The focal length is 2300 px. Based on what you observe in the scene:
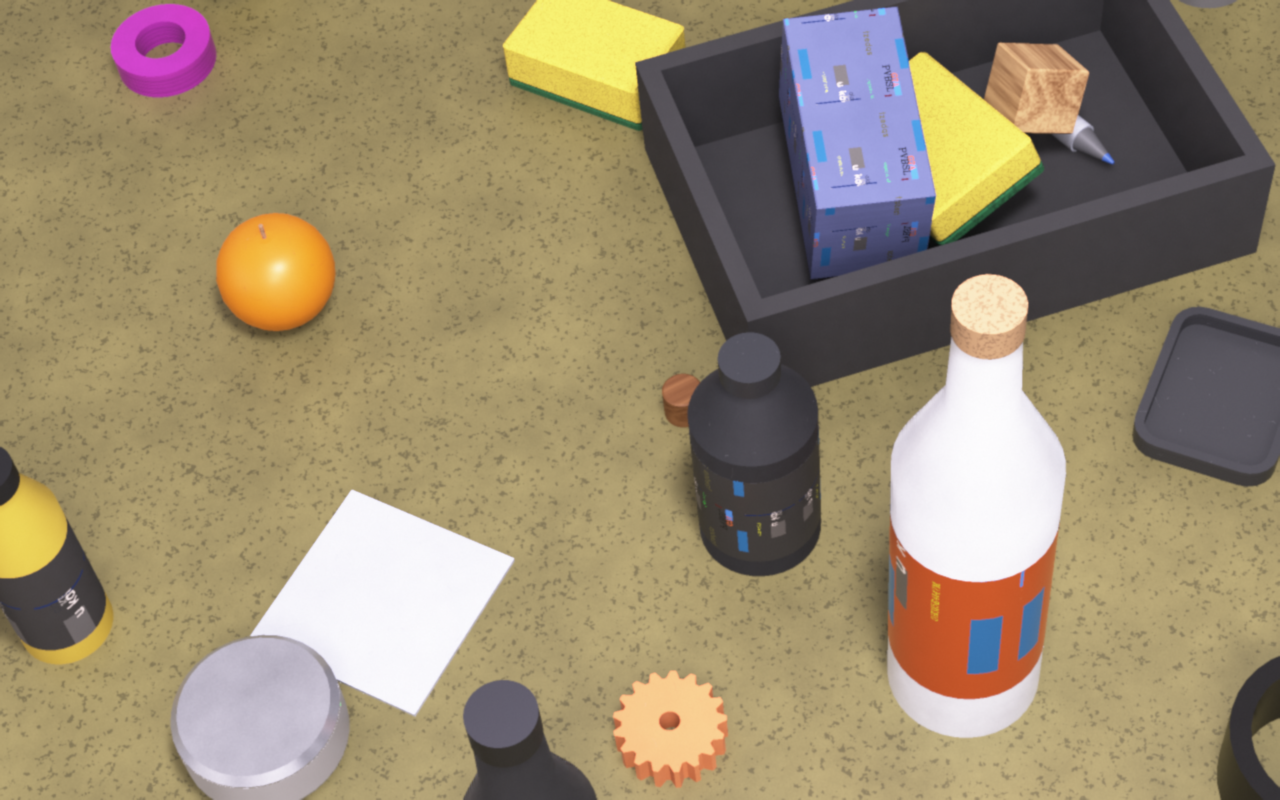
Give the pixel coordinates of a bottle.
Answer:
(973, 528)

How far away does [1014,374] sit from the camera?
0.936 m

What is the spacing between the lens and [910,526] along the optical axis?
39.69 inches

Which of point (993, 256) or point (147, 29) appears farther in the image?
point (147, 29)

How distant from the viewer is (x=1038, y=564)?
1.023 m

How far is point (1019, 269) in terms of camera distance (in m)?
1.241

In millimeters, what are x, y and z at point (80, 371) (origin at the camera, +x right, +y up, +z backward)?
(-320, 16, -1314)

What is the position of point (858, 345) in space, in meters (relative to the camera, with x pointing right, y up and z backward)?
(0.119, 0.030, -1.250)

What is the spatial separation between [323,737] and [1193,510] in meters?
0.464

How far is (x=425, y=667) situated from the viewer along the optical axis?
3.876 ft

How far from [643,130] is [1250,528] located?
1.386 ft

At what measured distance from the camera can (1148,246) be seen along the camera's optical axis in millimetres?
1261

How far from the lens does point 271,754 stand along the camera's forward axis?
3.684 ft

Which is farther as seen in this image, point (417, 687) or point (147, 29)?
point (147, 29)

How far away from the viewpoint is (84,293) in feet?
4.422

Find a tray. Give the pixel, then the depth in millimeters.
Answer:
[1214,398], 1239 millimeters

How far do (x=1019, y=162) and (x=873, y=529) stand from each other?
8.83 inches

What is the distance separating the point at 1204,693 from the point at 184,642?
1.715 ft

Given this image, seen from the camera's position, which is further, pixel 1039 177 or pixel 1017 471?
pixel 1039 177
